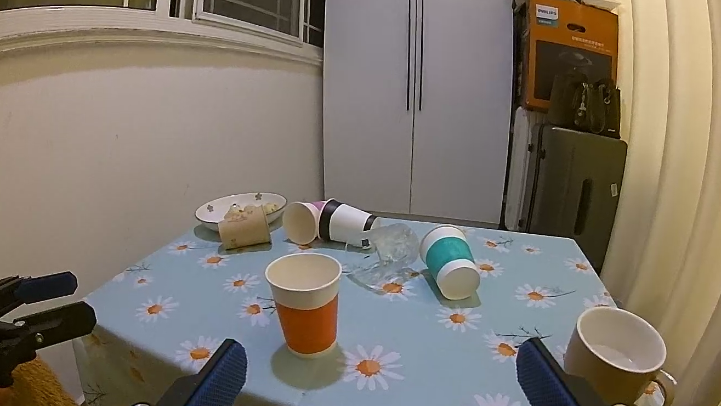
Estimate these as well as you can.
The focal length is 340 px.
In this photo, the way the teal-banded cup located at <445, 253> must go, left or right, to reach the orange paper cup located at <296, 303> is left.
Moving the orange paper cup located at <296, 303> over to the suitcase located at <576, 169> requires a horizontal shift in the frame to the right.
In image terms, the vertical direction the orange paper cup located at <296, 303> must move to reach the suitcase located at <576, 169> is up.
Compared with the orange paper cup located at <296, 303>, the suitcase located at <576, 169> is, in distance from the camera, farther.
The way the suitcase located at <576, 169> must go, vertically in the frame, to land at the teal-banded cup located at <445, 253> is down.
